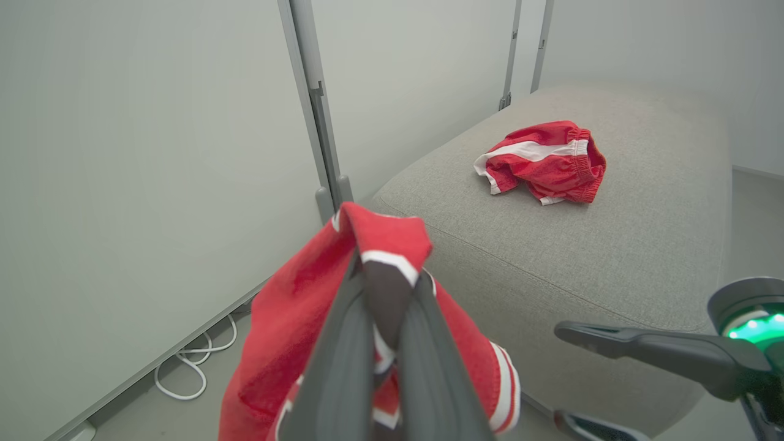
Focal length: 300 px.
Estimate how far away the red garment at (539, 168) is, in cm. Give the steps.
Actual size ≈ 12.3 cm
Endpoints: (538, 124), (541, 202)
Apparent size = sqrt((541 - 538)^2 + (202 - 124)^2) = 78 px
Distance = focal length * actual size / apparent size = 300 * 12.3 / 78 = 47.3 cm
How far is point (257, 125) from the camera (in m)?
0.620
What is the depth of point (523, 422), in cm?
52.5
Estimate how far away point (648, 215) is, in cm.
42.7
